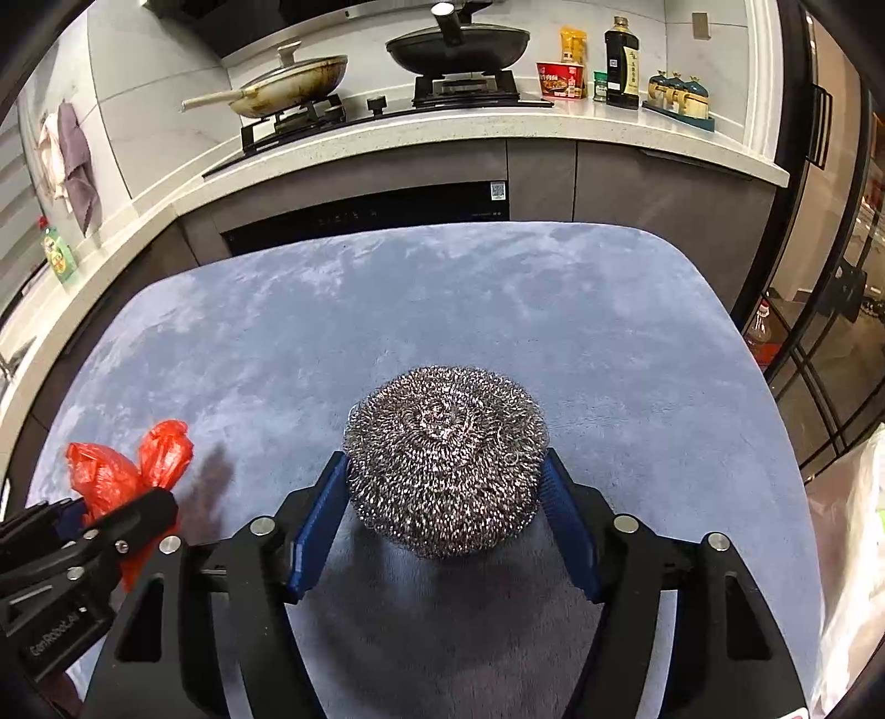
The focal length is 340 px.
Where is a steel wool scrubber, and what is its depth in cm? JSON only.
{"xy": [447, 448], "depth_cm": 10.7}
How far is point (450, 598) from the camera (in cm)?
11.0
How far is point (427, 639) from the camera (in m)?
0.10
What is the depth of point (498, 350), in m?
0.19
